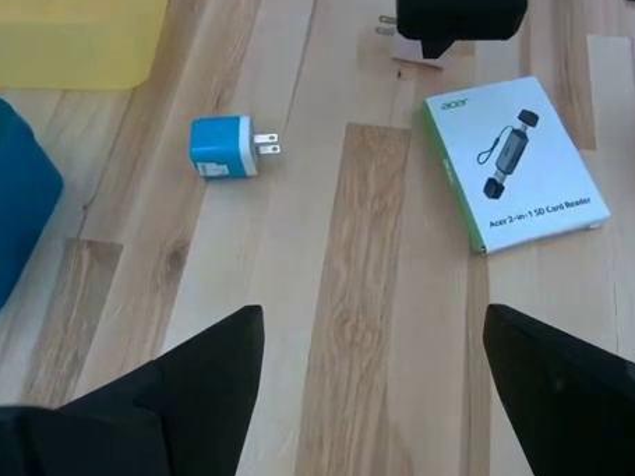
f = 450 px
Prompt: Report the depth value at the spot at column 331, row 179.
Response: Around 31.4 cm

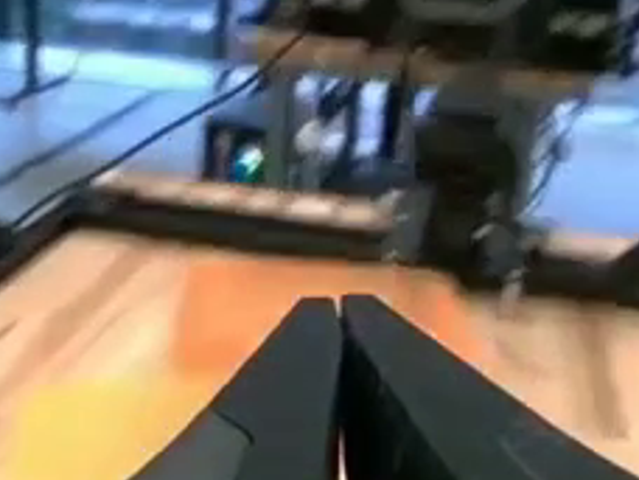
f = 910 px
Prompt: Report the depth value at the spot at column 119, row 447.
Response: Around 50.2 cm

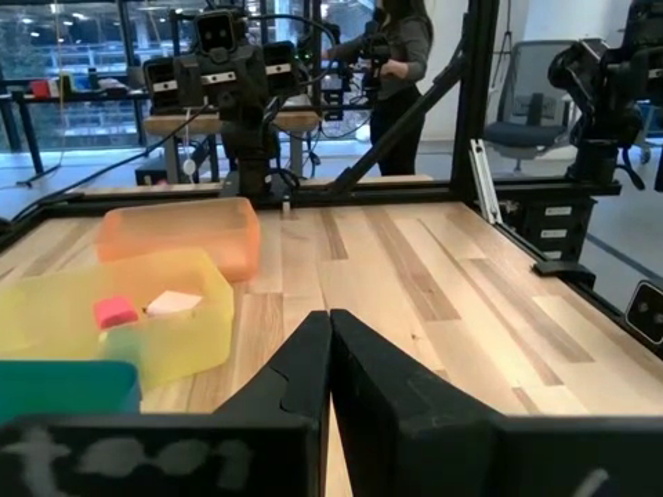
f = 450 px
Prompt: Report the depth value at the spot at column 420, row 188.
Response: Around 87.0 cm

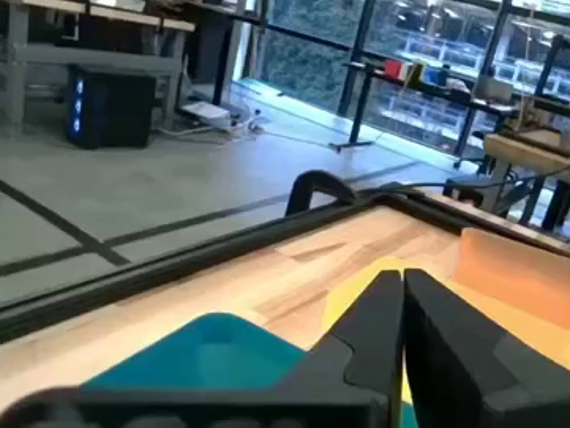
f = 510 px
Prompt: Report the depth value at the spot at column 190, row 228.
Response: Around 262.5 cm

